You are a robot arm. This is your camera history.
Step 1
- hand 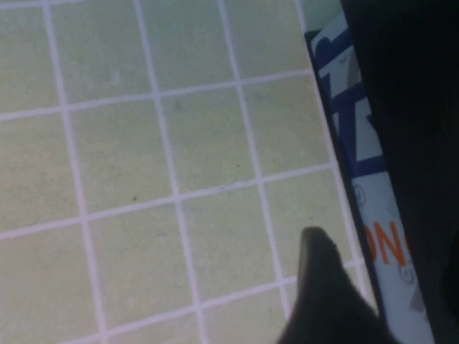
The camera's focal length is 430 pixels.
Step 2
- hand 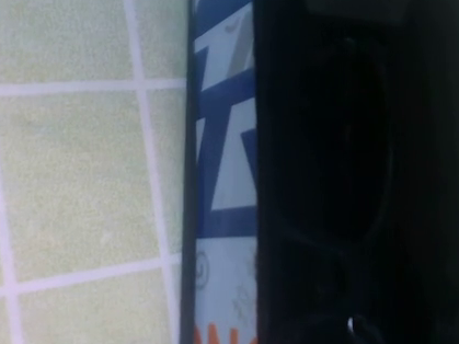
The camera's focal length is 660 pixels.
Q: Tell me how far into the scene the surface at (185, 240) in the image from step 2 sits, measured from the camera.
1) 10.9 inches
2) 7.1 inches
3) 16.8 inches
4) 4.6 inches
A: 2)
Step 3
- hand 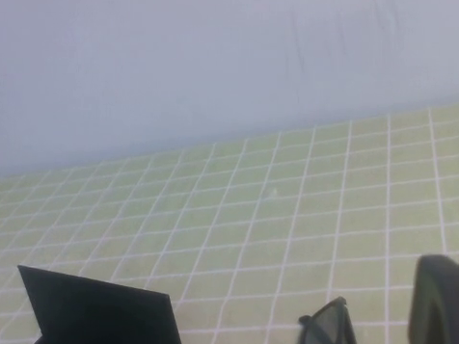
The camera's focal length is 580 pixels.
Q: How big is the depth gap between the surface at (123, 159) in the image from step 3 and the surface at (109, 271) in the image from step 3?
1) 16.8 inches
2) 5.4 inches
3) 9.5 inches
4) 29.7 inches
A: 3)
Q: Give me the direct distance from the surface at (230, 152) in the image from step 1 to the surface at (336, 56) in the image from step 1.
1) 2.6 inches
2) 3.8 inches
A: 1)
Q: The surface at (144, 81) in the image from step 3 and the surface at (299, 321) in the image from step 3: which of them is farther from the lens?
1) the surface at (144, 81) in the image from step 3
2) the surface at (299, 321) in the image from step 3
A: 1)
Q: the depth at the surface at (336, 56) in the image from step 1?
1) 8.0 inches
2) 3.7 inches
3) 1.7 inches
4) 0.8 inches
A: 1)
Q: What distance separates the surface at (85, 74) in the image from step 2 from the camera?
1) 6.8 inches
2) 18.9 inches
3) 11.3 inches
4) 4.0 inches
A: 1)
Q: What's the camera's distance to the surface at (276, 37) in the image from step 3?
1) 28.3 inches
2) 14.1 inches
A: 1)
